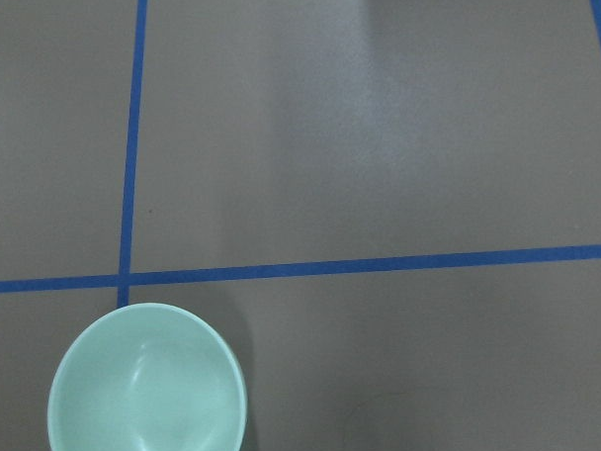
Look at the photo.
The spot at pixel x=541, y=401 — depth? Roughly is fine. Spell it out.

thirty-one centimetres

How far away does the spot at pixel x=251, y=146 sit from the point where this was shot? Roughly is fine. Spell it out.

thirty-nine centimetres

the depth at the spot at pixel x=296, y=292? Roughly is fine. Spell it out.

thirty-five centimetres

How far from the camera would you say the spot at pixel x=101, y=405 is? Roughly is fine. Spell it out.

thirty-four centimetres

